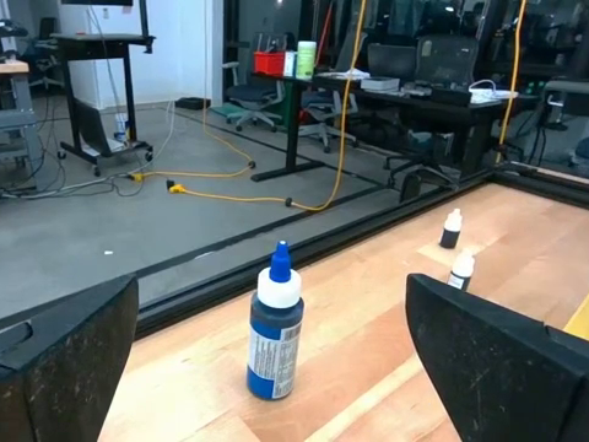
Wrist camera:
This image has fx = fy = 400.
(1) Need to align with the blue-capped bottle: what's my horizontal and vertical correction?
a) 1cm to the right, 7cm down
b) 1cm to the right, 7cm up
Solution: a
(2) Give me the range from the camera to the blue-capped bottle.
a) 46cm
b) 24cm
c) 13cm
d) 7cm
Solution: b
